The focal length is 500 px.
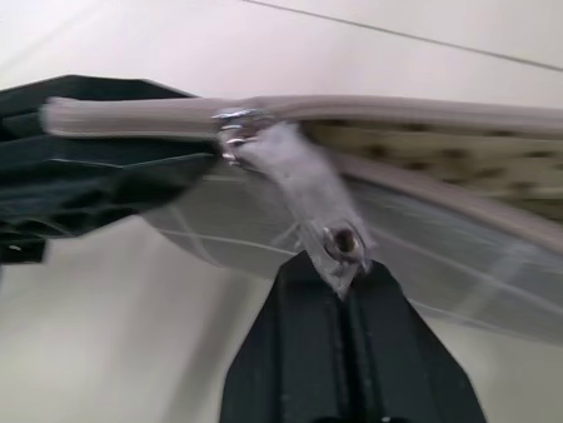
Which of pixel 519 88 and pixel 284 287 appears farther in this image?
pixel 519 88

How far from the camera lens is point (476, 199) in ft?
0.28

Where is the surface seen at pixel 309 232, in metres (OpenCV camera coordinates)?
(0.004, 0.003, 0.076)

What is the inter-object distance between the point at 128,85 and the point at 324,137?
4.7 cm

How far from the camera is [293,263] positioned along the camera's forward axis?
8.1 centimetres

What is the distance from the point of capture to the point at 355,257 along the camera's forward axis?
75 millimetres

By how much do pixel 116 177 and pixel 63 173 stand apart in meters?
0.01

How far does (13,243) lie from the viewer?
0.427 feet

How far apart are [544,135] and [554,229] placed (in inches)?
0.78

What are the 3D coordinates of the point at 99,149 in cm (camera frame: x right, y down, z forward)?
(-3.2, -1.1, 8.7)

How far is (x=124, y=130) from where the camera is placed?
8.5cm

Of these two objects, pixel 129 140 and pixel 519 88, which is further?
pixel 519 88

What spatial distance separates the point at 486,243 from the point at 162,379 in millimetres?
137

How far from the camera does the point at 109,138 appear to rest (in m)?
0.09

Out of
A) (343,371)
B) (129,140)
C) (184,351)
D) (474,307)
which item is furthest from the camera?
(184,351)

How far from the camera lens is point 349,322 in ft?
0.23

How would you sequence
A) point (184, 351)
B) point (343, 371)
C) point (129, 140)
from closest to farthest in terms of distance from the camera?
point (343, 371) < point (129, 140) < point (184, 351)

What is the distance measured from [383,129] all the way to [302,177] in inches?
0.63

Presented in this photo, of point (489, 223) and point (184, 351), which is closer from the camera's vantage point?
point (489, 223)

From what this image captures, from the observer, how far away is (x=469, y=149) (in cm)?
8.2

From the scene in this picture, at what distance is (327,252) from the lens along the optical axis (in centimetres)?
7.5

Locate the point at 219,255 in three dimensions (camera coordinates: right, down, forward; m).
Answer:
(-0.019, 0.014, 0.148)

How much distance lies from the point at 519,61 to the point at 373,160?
0.22 meters
